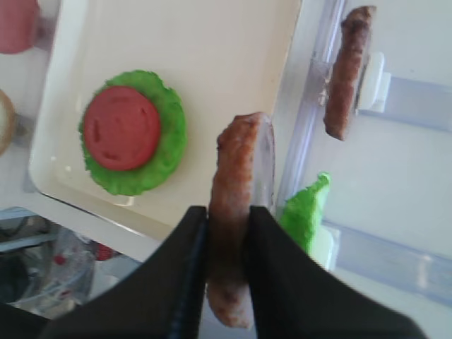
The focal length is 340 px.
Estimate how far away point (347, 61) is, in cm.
19.9
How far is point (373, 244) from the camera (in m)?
0.28
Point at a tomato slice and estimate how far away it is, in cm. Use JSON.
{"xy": [121, 120], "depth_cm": 33.0}
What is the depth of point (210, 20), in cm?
33.1
